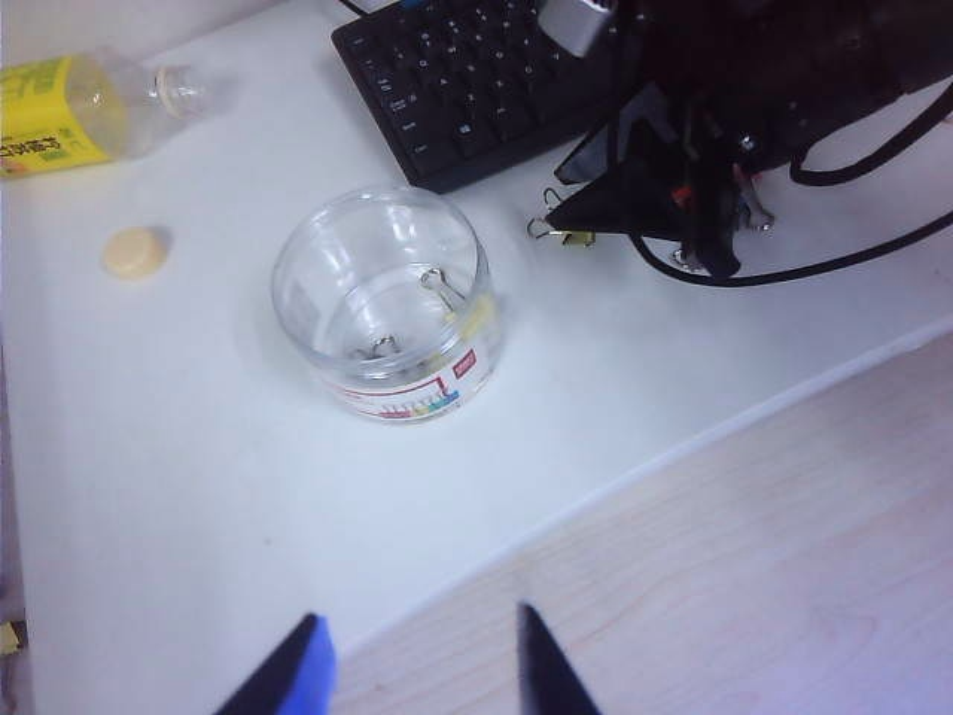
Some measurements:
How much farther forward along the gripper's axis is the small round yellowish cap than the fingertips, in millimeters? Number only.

321

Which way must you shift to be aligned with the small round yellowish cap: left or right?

left

